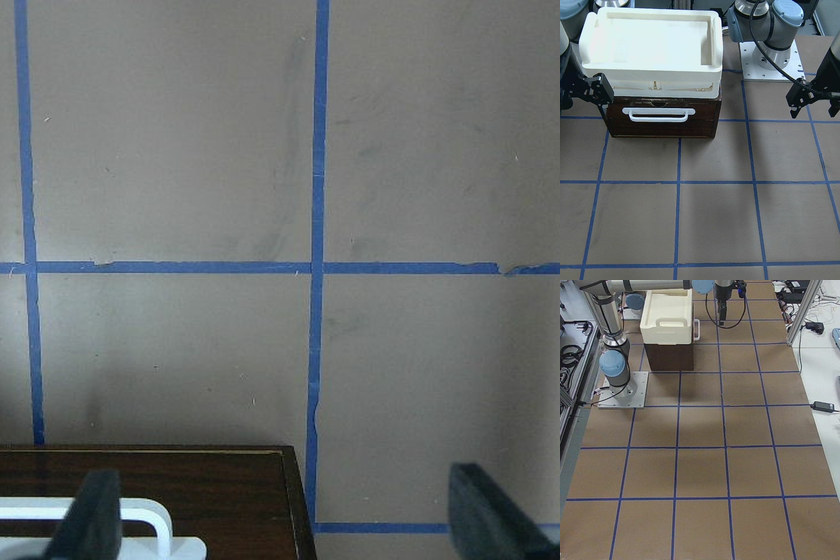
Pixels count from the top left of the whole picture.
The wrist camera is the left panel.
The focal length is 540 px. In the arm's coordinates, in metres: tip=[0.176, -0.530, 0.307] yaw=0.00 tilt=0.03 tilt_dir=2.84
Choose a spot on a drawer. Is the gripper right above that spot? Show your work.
Drawer: pixel (215, 489)
Spot straight below the gripper: (263, 316)
Error right in the image ≈ -0.040 m
Error up in the image ≈ -0.122 m
Image right, in the arm's axes = (cos(yaw), sin(yaw)) = (cos(0.00), sin(0.00)) = (1.000, 0.000)
Image up, in the arm's axes = (-sin(yaw), cos(yaw)) = (0.000, 1.000)
Move = error right × image right + error up × image up = -0.040 × (1.000, 0.000) + (-0.122) × (0.000, 1.000) = (-0.040, -0.122) m
Target = tip + move = (0.176, -0.530) + (-0.040, -0.122) = (0.136, -0.652) m
Distance to move = √((-0.040)² + (-0.122)²) = 0.128 m
Lined up (within 0.02 m)? 0.128 ≥ 0.02, so no
